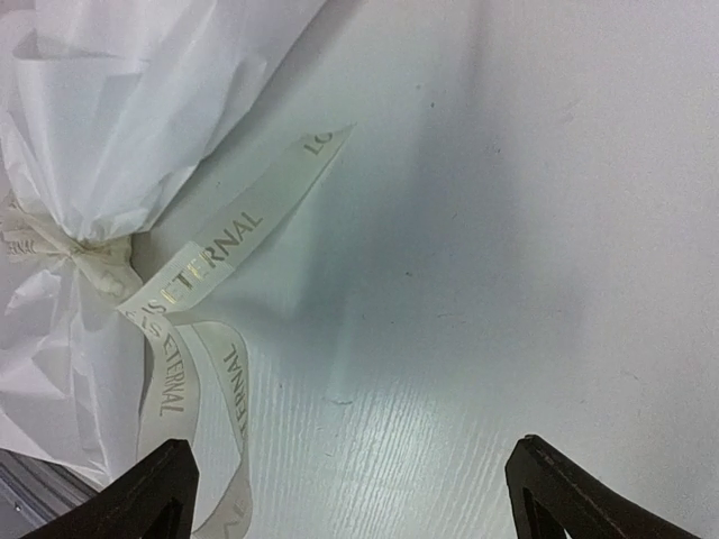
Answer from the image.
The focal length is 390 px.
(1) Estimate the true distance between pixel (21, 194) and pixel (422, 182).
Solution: 234 mm.
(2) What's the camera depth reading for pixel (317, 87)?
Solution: 201 mm.
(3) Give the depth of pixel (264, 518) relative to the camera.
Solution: 199 mm.
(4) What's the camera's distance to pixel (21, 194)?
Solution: 171 mm.
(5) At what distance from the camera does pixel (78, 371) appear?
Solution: 178 mm.
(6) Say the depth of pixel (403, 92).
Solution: 192 mm.
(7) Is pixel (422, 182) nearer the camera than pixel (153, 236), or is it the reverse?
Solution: Pixel (422, 182).
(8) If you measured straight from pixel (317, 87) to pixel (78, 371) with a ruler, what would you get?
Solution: 213 mm.
